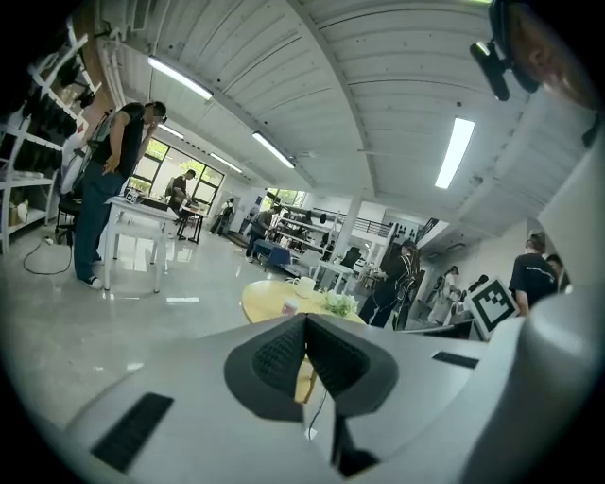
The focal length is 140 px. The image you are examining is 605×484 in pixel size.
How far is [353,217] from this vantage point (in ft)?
11.401

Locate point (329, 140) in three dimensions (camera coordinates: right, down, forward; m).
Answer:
(0.480, -1.916, 2.253)

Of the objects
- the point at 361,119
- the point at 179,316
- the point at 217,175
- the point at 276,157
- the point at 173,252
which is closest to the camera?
the point at 179,316

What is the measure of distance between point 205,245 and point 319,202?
459.7cm

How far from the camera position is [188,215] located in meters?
2.937

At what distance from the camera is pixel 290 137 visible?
8.226 feet

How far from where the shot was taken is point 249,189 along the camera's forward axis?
4.954 m

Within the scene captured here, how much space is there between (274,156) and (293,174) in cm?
87.5

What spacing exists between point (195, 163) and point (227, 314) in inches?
206.60

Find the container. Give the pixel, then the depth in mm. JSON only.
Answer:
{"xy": [291, 307], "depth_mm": 426}

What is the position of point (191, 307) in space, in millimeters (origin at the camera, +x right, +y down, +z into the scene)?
(-1104, 625, 1129)

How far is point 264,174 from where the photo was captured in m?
4.532

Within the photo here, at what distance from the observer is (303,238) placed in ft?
12.543

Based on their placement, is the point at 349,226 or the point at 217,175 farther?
the point at 217,175

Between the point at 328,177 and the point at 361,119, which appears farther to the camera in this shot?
the point at 328,177

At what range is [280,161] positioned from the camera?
3.601 m

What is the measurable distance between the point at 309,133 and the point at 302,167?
1.400 metres

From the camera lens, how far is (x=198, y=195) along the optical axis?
4179mm
